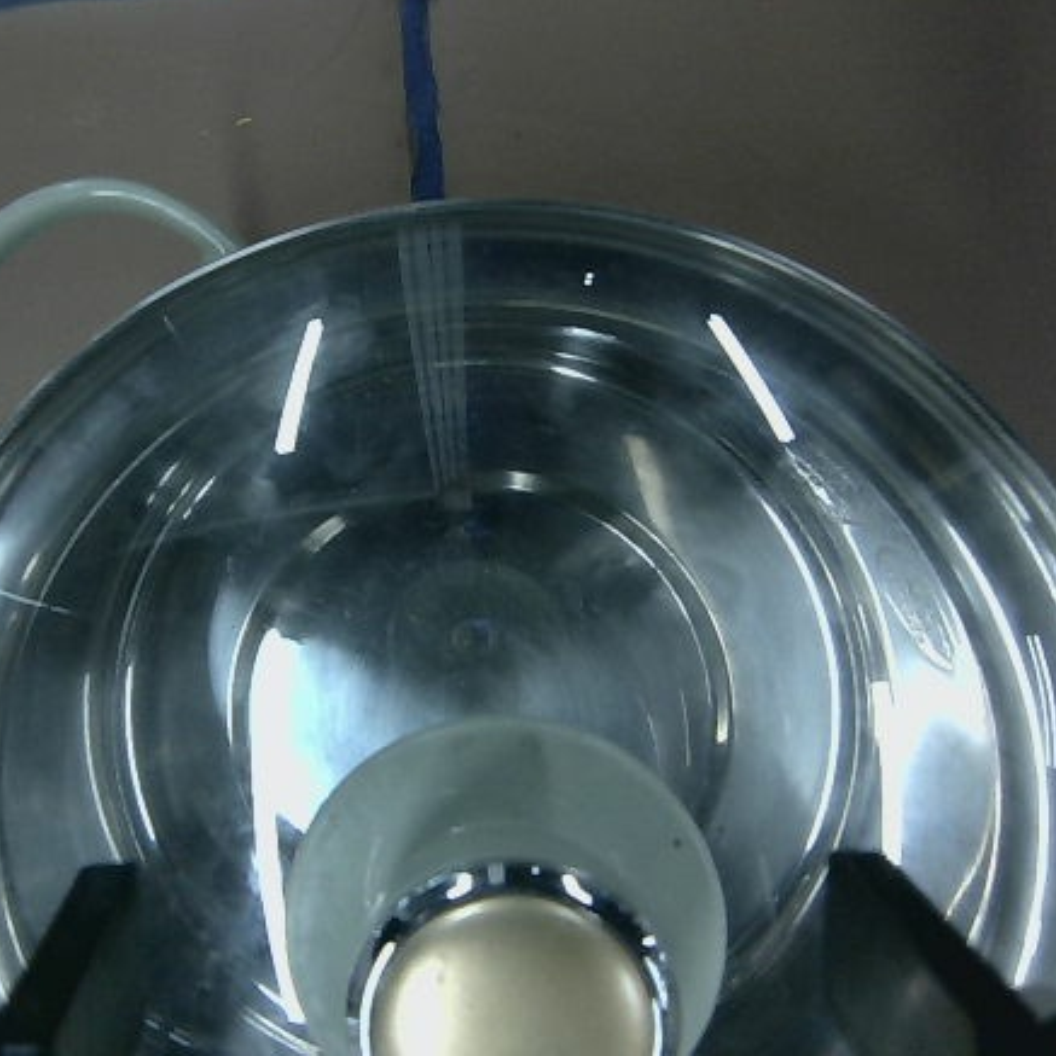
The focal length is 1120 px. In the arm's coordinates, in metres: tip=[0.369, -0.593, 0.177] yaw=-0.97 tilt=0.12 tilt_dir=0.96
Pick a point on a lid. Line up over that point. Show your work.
Lid: pixel (571, 566)
Where the gripper would land: (474, 880)
Error right in the picture: about 0.030 m
Error up in the picture: about 0.033 m
Picture right, in the arm's axes = (cos(yaw), sin(yaw)) = (cos(-0.97), sin(-0.97)) = (0.565, -0.825)
Picture up, in the arm's axes = (-sin(yaw), cos(yaw)) = (0.825, 0.565)
Move = error right * picture right + error up * picture up = 0.030 * (0.565, -0.825) + 0.033 * (0.825, 0.565) = (0.044, -0.006) m
New position = tip + move = (0.369, -0.593) + (0.044, -0.006) = (0.413, -0.599) m
Distance to move = sqrt(0.044^2 + (-0.006)^2) = 0.044 m
Lined up to begin with (within 0.02 m)? 0.044 >= 0.02, so no
